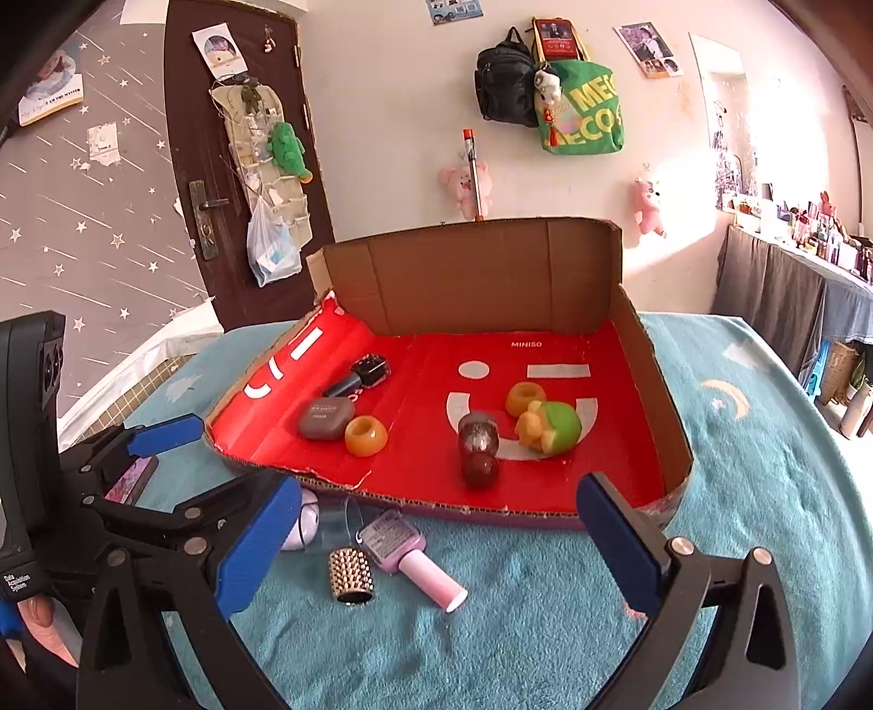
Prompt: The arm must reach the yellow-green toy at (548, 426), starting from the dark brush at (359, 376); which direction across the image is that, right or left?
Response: right

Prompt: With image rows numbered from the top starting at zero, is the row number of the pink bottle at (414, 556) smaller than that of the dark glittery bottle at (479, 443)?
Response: no

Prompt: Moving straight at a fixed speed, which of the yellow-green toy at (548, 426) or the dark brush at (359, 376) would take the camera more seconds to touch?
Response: the dark brush

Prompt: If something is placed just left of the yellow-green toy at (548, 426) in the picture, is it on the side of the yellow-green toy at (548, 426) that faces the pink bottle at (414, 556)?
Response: yes

